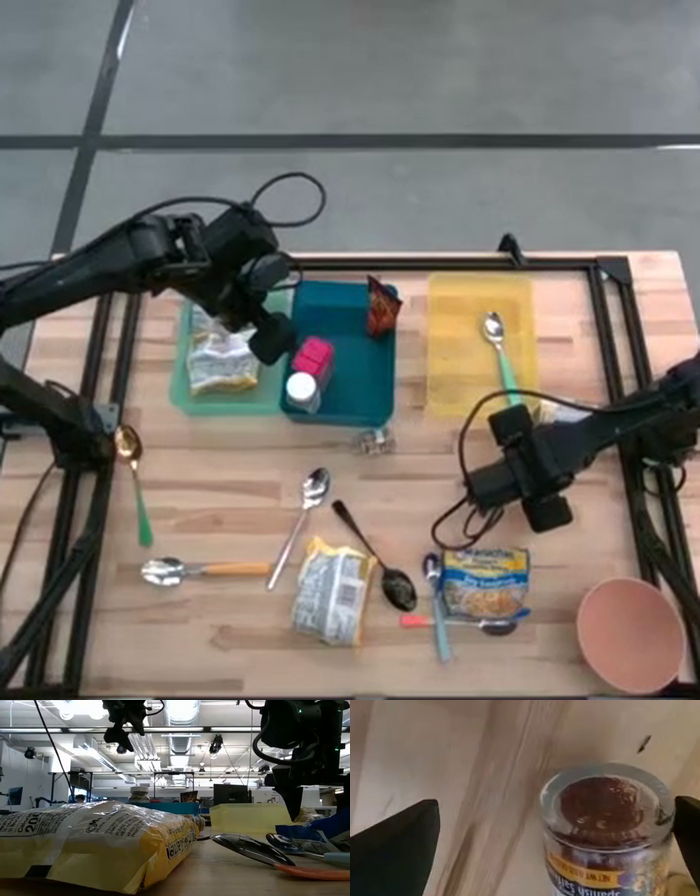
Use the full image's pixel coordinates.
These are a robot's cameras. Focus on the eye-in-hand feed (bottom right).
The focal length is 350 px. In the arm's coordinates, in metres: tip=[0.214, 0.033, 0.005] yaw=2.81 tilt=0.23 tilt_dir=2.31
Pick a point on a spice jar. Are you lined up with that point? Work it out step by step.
Spice jar: at (606, 847)
Where the gripper would land: (565, 816)
Offset right in the picture ≈ 0.008 m
Offset up in the picture ≈ -0.001 m
Picture right, in the arm's axes = (cos(yaw), sin(yaw)) = (cos(2.81), sin(2.81)) = (-0.946, 0.326)
Picture up, in the arm's axes = (-sin(yaw), cos(yaw)) = (-0.326, -0.946)
Move = offset right × picture right + offset up × picture up = 0.008 × (-0.946, 0.326) + (-0.001) × (-0.326, -0.946) = (-0.007, 0.004) m
Goal = tip + move = (0.214, 0.033) + (-0.007, 0.004) = (0.207, 0.037) m
Distance to move = √((-0.007)² + 0.004²) = 0.008 m
Lined up (within 0.02 m)? 0.008 < 0.02, so yes
